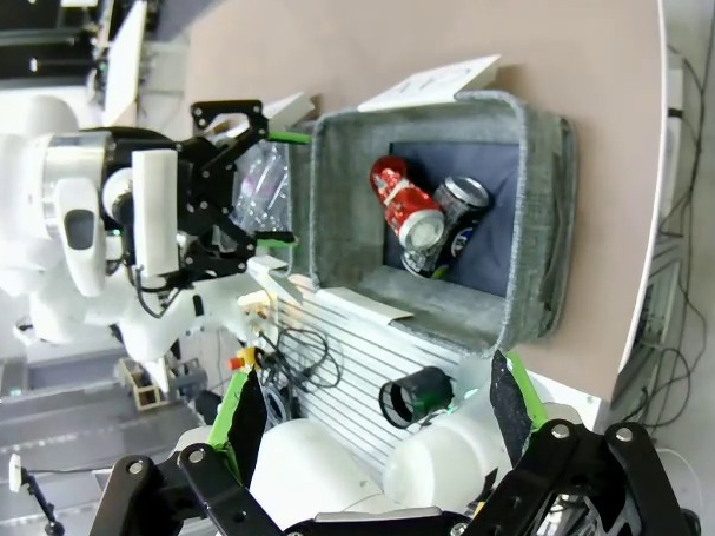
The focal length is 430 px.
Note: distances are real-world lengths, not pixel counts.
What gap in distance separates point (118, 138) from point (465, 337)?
0.347 meters

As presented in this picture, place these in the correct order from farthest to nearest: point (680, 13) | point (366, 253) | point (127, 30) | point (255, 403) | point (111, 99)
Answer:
point (111, 99)
point (127, 30)
point (680, 13)
point (366, 253)
point (255, 403)

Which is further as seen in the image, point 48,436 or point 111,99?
point 48,436

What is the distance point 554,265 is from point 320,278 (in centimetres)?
28.8

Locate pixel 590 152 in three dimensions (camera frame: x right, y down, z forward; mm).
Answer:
(217, -108, 348)

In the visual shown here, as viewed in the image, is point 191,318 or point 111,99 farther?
point 111,99

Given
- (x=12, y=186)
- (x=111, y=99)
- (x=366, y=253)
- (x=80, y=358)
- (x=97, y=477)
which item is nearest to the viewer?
(x=12, y=186)

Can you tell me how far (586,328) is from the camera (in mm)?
373

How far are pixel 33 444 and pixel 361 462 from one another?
4.129 metres

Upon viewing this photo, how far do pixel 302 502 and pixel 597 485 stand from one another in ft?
1.113

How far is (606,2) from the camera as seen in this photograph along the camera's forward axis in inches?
11.81

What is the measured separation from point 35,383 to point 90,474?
1.949 meters

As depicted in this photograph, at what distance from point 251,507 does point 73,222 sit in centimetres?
26.7

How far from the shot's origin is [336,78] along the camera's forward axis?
611 millimetres

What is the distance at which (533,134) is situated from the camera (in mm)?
304

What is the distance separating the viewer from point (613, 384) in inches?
13.88

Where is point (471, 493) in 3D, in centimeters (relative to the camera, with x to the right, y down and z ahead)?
(12.8, 25.3, 42.5)

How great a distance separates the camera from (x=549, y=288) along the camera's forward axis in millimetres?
358

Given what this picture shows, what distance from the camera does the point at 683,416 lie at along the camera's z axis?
893mm

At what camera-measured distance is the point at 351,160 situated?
1.783 ft

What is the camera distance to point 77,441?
3.457m

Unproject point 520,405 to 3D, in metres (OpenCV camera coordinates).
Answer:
(0.046, 0.039, 0.112)

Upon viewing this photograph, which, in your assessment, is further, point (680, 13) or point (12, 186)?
point (680, 13)
